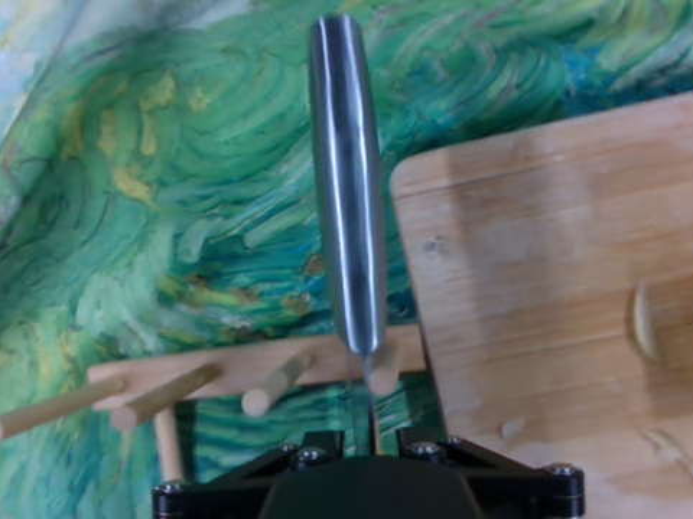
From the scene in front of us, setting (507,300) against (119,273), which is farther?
(119,273)

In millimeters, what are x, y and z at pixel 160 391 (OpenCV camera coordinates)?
(-68, 49, 244)

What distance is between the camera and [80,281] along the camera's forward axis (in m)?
0.320

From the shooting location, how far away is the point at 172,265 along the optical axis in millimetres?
316

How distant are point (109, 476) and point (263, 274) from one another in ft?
0.403

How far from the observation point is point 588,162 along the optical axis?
0.282m

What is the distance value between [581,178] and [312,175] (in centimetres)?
12.1

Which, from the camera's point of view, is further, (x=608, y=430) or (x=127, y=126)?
(x=127, y=126)

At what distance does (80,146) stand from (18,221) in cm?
4.4

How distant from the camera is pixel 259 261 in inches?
12.26

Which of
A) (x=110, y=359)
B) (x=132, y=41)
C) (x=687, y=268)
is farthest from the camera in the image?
(x=110, y=359)

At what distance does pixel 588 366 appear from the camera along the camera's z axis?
0.282 meters

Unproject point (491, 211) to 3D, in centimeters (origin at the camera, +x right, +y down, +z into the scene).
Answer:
(6.4, -2.1, 28.6)

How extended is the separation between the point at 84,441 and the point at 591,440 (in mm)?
237

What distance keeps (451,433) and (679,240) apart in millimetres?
130

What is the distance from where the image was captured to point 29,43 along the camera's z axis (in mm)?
320

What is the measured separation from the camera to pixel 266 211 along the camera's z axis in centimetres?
31.0

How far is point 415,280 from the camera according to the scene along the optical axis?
290 millimetres

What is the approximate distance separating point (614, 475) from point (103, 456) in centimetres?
23.7

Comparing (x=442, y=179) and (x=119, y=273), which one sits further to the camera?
(x=119, y=273)

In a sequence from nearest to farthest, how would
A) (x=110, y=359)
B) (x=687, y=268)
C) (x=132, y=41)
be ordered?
1. (x=687, y=268)
2. (x=132, y=41)
3. (x=110, y=359)

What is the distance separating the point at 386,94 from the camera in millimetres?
303

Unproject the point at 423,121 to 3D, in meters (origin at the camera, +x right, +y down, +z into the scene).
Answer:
(0.036, -0.064, 0.300)
